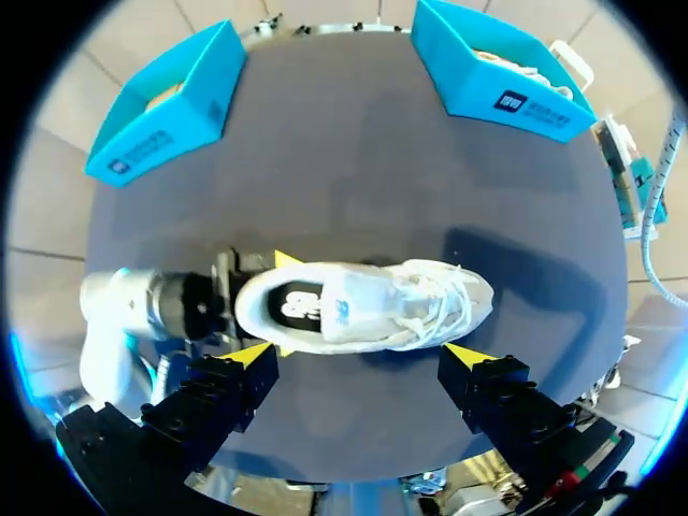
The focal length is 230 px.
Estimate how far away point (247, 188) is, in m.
0.30
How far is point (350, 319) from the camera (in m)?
0.20
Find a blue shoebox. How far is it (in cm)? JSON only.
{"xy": [476, 88], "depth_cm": 23.5}
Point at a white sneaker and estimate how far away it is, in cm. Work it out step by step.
Location: (324, 309)
Endpoints: (362, 266), (365, 352)
Size in the image = sqrt((365 - 362)^2 + (352 - 266)^2) = 86 px
Actual size: about 8.1 cm
Distance from the camera = focal length * actual size / size in the image = 230 * 8.1 / 86 = 21.7 cm
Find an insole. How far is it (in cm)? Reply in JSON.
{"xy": [292, 301], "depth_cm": 25.0}
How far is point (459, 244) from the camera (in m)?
0.30
